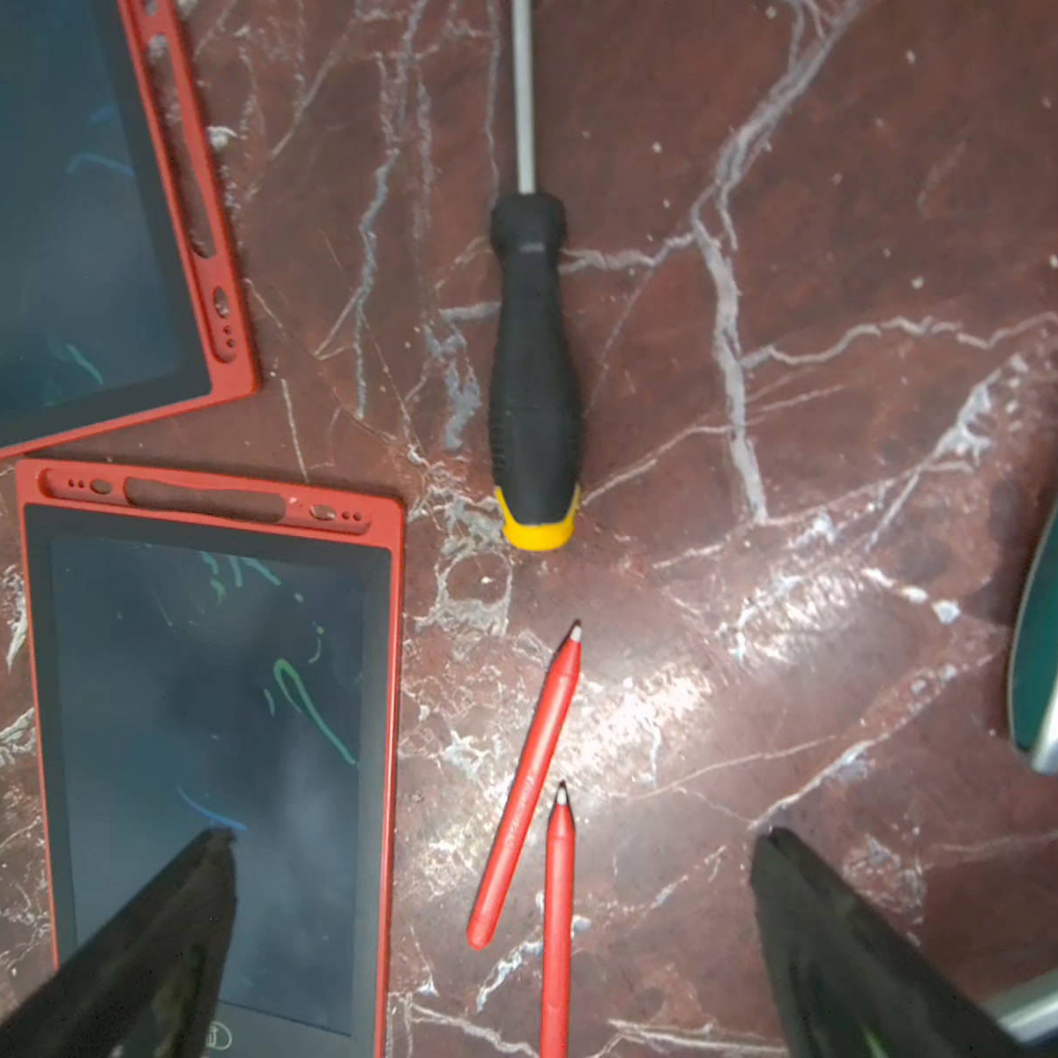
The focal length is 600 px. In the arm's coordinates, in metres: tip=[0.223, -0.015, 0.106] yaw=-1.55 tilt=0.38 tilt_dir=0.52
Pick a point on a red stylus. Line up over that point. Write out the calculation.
Red stylus: at (567, 666)
Going straight down, the gripper lands at: (552, 649)
Gap right in the picture ≈ 0.005 m
Gap up in the picture ≈ -0.004 m
Picture right, in the arm's axes = (cos(yaw), sin(yaw)) = (cos(-1.55), sin(-1.55)) = (0.021, -1.000)
Picture up, in the arm's axes = (-sin(yaw), cos(yaw)) = (1.000, 0.021)
Move = gap right · picture right + gap up · picture up = 0.005 · (0.021, -1.000) + (-0.004) · (1.000, 0.021) = (-0.004, -0.005) m
Target = tip + move = (0.223, -0.015) + (-0.004, -0.005) = (0.219, -0.020) m
Distance to move = √((-0.004)² + (-0.005)²) = 0.006 m
Lined up already (within 0.02 m)? 0.006 < 0.02, so yes
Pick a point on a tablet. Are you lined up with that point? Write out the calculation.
Tablet: at (214, 626)
Going straight down, the gripper lands at: (552, 649)
Gap right in the picture ≈ -0.117 m
Gap up in the picture ≈ 0.001 m
Picture right, in the arm's axes = (cos(yaw), sin(yaw)) = (cos(-1.55), sin(-1.55)) = (0.021, -1.000)
Picture up, in the arm's axes = (-sin(yaw), cos(yaw)) = (1.000, 0.021)
Move = gap right · picture right + gap up · picture up = -0.117 · (0.021, -1.000) + 0.001 · (1.000, 0.021) = (-0.001, 0.117) m
Target = tip + move = (0.223, -0.015) + (-0.001, 0.117) = (0.222, 0.102) m
Distance to move = √((-0.001)² + 0.117²) = 0.117 m
Lined up (within 0.02 m)? 0.117 ≥ 0.02, so no
